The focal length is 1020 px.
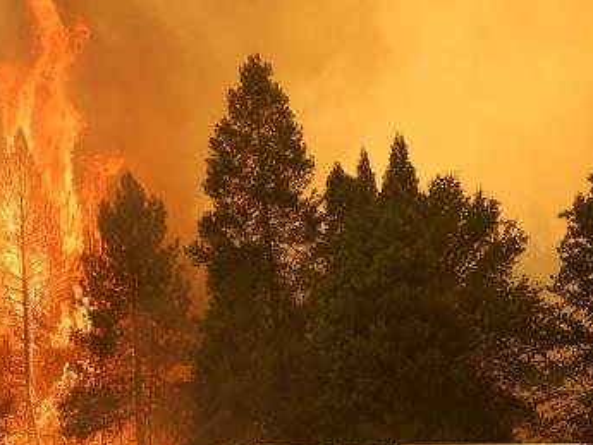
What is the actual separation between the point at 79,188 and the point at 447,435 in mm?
47563

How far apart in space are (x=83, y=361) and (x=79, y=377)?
120 centimetres

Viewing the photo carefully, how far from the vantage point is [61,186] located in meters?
78.8

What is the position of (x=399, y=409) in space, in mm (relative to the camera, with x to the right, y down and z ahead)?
(4024, 7311, 39252)

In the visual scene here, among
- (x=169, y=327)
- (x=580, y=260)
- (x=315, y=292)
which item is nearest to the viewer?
(x=580, y=260)

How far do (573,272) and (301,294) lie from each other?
61.0 ft

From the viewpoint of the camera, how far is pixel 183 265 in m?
68.5

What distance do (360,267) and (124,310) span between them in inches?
1093

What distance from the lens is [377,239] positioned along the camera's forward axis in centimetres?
4122

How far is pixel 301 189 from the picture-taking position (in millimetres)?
53261

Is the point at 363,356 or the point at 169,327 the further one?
the point at 169,327

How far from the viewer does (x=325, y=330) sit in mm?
41750

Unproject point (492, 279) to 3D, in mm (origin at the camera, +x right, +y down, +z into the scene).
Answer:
(9118, 2641, 46983)

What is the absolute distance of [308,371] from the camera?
4610 centimetres

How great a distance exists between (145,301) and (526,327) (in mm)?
30109

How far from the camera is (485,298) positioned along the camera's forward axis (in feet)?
150

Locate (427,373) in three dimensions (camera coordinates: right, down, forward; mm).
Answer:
(5035, 5829, 38804)

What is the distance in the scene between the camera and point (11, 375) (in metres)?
72.1

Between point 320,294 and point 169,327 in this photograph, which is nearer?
point 320,294

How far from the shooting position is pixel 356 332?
4094cm

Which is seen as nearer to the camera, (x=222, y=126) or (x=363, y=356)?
(x=363, y=356)

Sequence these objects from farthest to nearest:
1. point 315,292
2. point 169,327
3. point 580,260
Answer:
point 169,327
point 315,292
point 580,260

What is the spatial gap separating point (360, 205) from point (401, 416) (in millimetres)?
10158
